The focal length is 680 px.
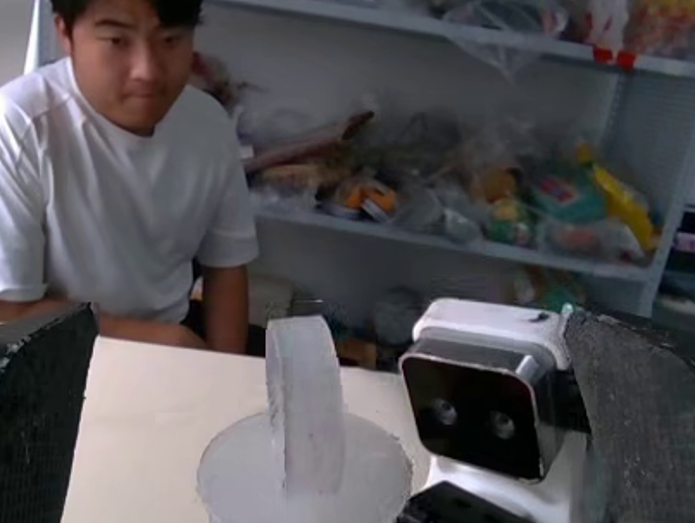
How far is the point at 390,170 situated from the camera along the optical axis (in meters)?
1.723

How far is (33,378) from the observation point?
0.074m

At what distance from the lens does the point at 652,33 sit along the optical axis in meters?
1.543

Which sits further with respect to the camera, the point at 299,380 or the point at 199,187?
the point at 199,187

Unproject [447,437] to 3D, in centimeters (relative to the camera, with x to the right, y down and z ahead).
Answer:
(3.0, 5.3, 20.8)

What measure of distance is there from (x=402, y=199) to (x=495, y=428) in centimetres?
145.6

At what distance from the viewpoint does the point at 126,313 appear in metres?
0.982

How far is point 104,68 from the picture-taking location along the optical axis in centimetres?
83.3

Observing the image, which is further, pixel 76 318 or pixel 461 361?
pixel 461 361

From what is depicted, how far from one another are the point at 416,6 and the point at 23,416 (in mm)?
1584

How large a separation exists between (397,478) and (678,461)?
0.127 ft

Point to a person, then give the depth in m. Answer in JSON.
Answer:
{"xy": [100, 189], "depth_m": 0.905}

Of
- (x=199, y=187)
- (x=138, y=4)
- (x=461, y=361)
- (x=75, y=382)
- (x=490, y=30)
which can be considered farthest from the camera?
(x=490, y=30)

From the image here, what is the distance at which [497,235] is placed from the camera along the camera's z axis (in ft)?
5.591

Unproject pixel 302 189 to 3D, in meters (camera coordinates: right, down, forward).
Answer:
(-0.109, -0.171, 1.638)

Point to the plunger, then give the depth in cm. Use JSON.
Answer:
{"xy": [307, 406], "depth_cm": 9.7}

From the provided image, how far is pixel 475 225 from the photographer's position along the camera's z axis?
1642mm

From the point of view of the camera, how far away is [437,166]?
5.742ft

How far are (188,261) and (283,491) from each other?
3.227ft
